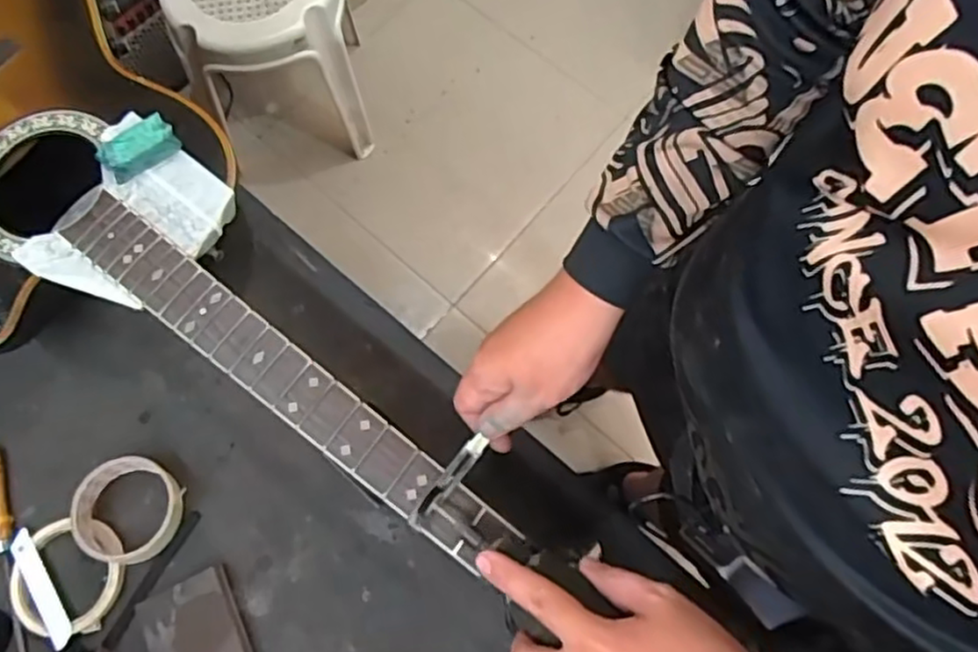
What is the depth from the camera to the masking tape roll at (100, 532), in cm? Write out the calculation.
Edge pixels: (69, 511), (184, 511)
Actual size across the view: about 9.9 cm
Apparent size = 184 - 69 = 115 px
Focal length: about 700 px
Depth = focal length * actual size / apparent size = 700 * 9.9 / 115 = 60.3 cm
